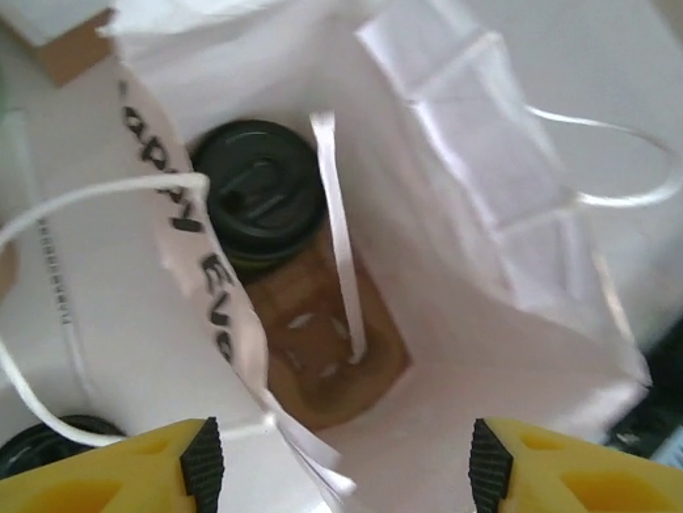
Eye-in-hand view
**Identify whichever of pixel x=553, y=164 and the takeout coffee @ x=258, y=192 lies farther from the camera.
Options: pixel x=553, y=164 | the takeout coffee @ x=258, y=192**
the takeout coffee @ x=258, y=192

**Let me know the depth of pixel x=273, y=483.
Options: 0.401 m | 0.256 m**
0.401 m

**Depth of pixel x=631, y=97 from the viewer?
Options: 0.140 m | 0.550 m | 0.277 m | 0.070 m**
0.550 m

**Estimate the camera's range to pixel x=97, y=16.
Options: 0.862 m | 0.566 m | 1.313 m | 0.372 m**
0.372 m

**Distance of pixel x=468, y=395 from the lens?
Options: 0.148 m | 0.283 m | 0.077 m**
0.283 m

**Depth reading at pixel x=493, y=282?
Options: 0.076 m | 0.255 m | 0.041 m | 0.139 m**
0.255 m

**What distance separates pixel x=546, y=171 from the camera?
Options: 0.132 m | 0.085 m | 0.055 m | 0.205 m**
0.205 m

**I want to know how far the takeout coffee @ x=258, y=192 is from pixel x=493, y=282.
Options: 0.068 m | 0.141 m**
0.141 m

